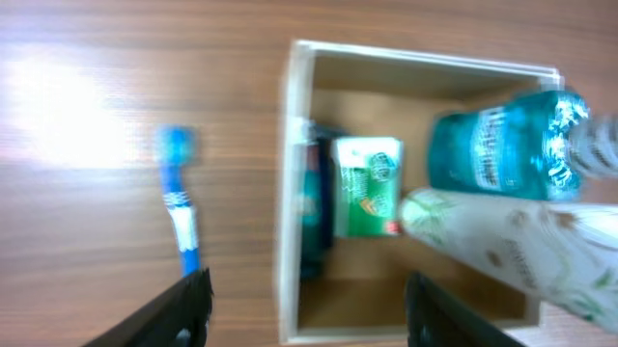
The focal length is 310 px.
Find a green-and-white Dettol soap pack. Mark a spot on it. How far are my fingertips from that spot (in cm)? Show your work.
Where the fingertips would meet: at (307, 285), depth ≈ 9.5 cm
Green-and-white Dettol soap pack: at (365, 155), depth ≈ 28.0 cm
Forward = object depth − fingertip depth = 28.0 − 9.5 = 18.5 cm
Right of the fingertips ≈ 5.0 cm
Down from the fingertips ≈ -5.0 cm
Total distance = √(forward² + right² + down²) = √(18.5² + 5.0² + (-5.0)²) = 19.8 cm
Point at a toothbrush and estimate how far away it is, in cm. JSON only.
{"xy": [175, 148], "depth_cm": 27.2}
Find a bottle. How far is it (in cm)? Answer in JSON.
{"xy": [519, 149], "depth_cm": 19.9}
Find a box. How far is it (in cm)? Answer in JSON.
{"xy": [372, 91], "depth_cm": 29.6}
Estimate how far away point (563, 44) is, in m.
0.34
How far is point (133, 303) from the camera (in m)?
0.27
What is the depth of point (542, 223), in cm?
15.2
